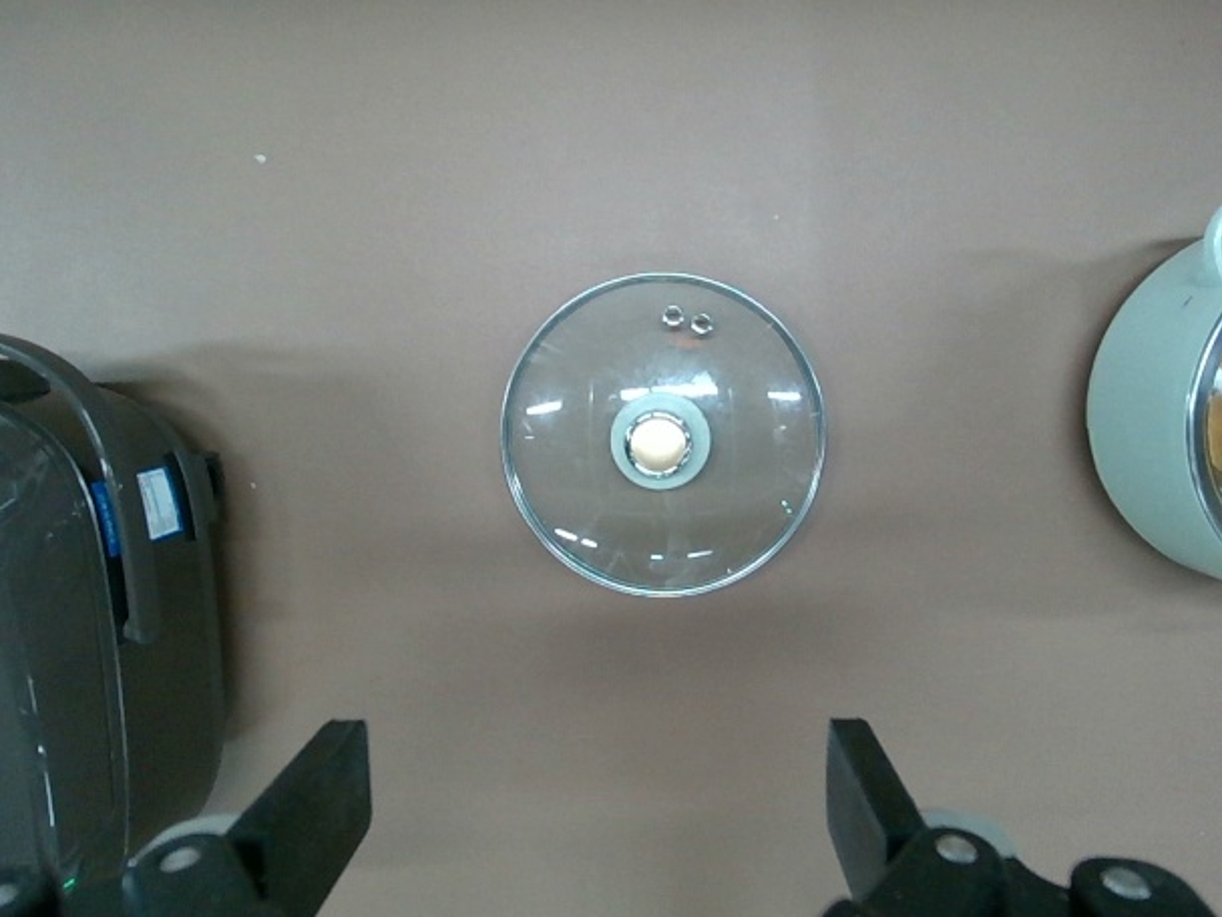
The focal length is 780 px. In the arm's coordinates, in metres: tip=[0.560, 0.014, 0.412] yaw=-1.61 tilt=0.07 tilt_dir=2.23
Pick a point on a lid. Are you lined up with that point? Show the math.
Lid: at (664, 429)
Spot straight below the gripper: (665, 462)
Offset right in the image: about 0.000 m
Offset up in the image: about 0.023 m
Image right, in the arm's axes = (cos(yaw), sin(yaw)) = (cos(-1.61), sin(-1.61)) = (-0.039, -0.999)
Image up, in the arm's axes = (-sin(yaw), cos(yaw)) = (0.999, -0.039)
Move = offset right * image right + offset up * image up = 0.000 * (-0.039, -0.999) + 0.023 * (0.999, -0.039) = (0.023, -0.001) m
Goal = tip + move = (0.560, 0.014) + (0.023, -0.001) = (0.583, 0.013) m
Distance to move = sqrt(0.023^2 + (-0.001)^2) = 0.023 m
Lined up (within 0.02 m)? 0.023 >= 0.02, so no
